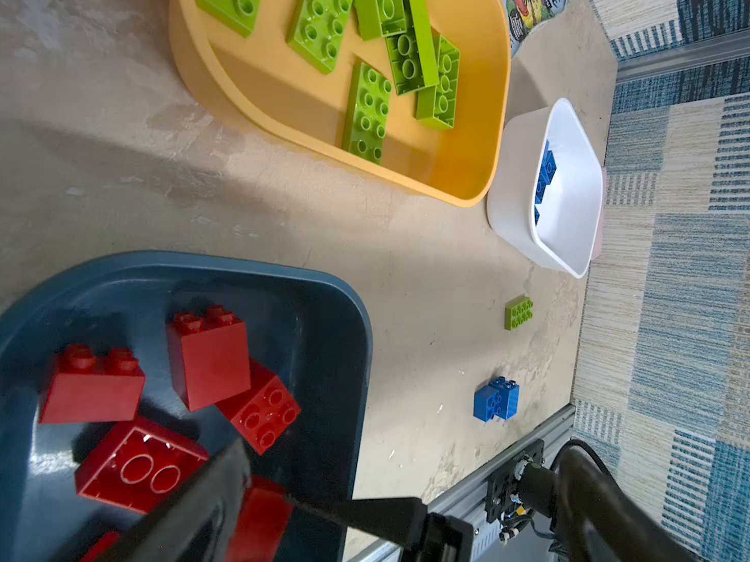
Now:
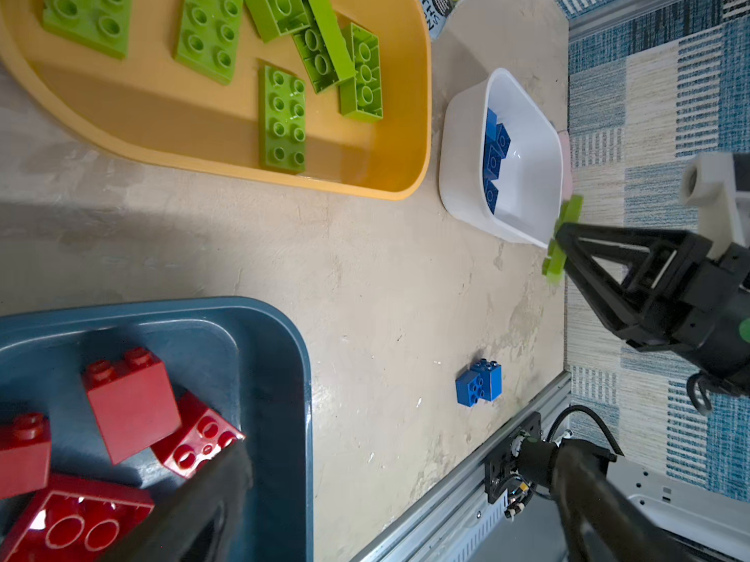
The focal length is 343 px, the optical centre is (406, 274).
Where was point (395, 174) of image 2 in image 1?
[459, 182]
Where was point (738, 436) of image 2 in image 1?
[740, 495]
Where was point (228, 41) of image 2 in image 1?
[336, 34]
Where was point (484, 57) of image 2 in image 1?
[542, 86]
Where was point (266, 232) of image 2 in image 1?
[336, 218]
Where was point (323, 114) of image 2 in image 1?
[399, 115]
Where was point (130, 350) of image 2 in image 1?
[211, 307]
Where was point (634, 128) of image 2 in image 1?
[669, 175]
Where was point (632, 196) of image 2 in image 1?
[659, 241]
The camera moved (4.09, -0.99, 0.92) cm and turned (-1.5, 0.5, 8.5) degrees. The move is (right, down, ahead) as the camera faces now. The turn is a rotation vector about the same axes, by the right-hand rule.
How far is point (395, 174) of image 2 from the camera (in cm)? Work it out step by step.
Same point in image 1: (459, 182)
Lens distortion: small
Without the rotation = (459, 182) rotated by (1.5, -0.5, -8.5) degrees = (441, 166)
Parallax in x = 441 − 395 = 46 px
Pixels from centre = 441 − 406 = 35 px
Depth = (focal length × move right − pixels from centre × move ahead) / parallax = (343 × 4.09 − 35 × 0.92) / 46 = (1402.87 − 32.2) / 46 = 1370.67 / 46 = 29.8 cm
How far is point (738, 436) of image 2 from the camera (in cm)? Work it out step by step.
Same point in image 1: (740, 495)
Lens distortion: small, but non-square pixels can throw off triangulation
Depth by eye ≈ 61.1 cm
